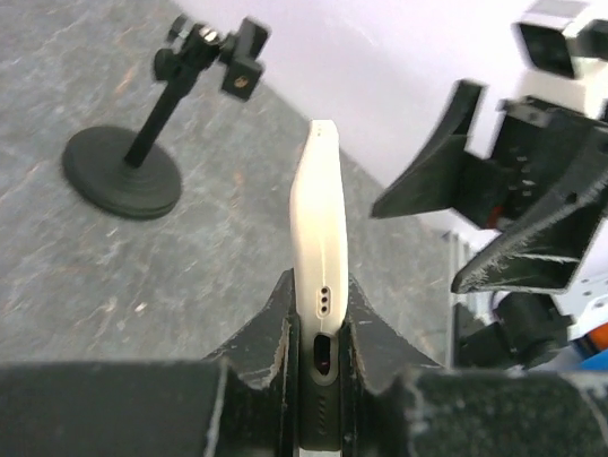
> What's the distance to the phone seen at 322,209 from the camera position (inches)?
4.0 in.
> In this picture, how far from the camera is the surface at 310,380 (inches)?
3.9 in.
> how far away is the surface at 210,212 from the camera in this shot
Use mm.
494 mm.
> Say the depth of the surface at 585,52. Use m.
0.247 m.
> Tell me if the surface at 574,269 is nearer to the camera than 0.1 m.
No.
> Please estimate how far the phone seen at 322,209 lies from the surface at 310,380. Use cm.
3.9 cm.
